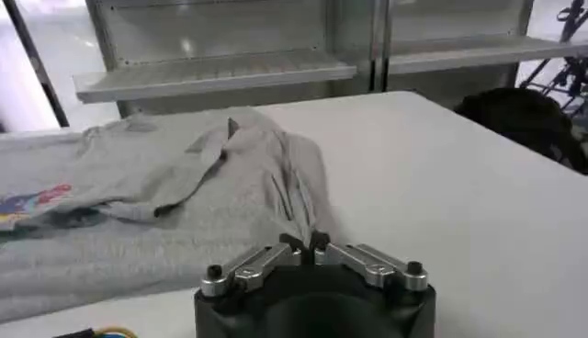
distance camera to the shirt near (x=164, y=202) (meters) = 0.265
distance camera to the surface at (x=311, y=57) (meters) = 1.209
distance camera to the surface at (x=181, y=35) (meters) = 1.234
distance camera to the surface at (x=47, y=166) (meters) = 0.361
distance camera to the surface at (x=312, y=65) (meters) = 1.090
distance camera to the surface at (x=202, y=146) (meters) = 0.355
